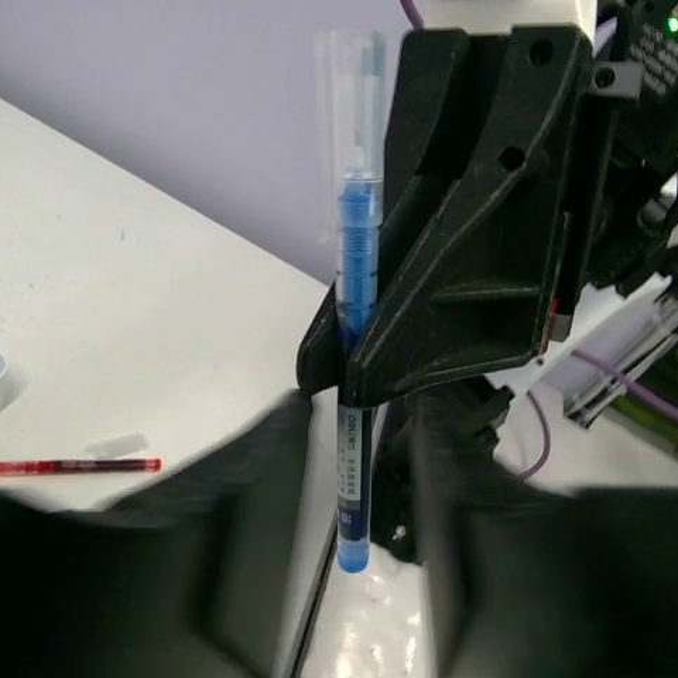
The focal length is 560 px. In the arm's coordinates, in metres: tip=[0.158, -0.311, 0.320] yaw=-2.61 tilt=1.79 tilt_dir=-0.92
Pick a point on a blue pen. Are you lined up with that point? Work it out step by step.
Blue pen: pixel (352, 187)
Where the gripper would land if it went straight down: (360, 406)
Gap right in the image ~ -0.026 m
Gap up in the image ~ 0.013 m
Image right, in the arm's axes = (cos(yaw), sin(yaw)) = (cos(-2.61), sin(-2.61)) = (-0.862, -0.507)
Image up, in the arm's axes = (-sin(yaw), cos(yaw)) = (0.507, -0.862)
Move = gap right * image right + gap up * image up = -0.026 * (-0.862, -0.507) + 0.013 * (0.507, -0.862) = (0.029, 0.002) m
Target = tip + move = (0.158, -0.311) + (0.029, 0.002) = (0.187, -0.309) m
Distance to move = sqrt(0.029**2 + 0.002**2) = 0.029 m
Lined up (within 0.02 m)? 0.029 >= 0.02, so no
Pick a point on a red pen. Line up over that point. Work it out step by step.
Red pen: pixel (58, 466)
Where the gripper would land if it went straight down: (360, 406)
Gap right in the image ~ -0.110 m
Gap up in the image ~ 0.158 m (measured parallel to the ground, though from here the point appears below the landing spot)
Image right, in the arm's axes = (cos(yaw), sin(yaw)) = (cos(-2.61), sin(-2.61)) = (-0.862, -0.507)
Image up, in the arm's axes = (-sin(yaw), cos(yaw)) = (0.507, -0.862)
Move = gap right * image right + gap up * image up = -0.110 * (-0.862, -0.507) + 0.158 * (0.507, -0.862) = (0.175, -0.080) m
Target = tip + move = (0.158, -0.311) + (0.175, -0.080) = (0.333, -0.391) m
Distance to move = sqrt(0.175**2 + (-0.080)**2) = 0.192 m
Already lined up (within 0.02 m)? 0.192 >= 0.02, so no
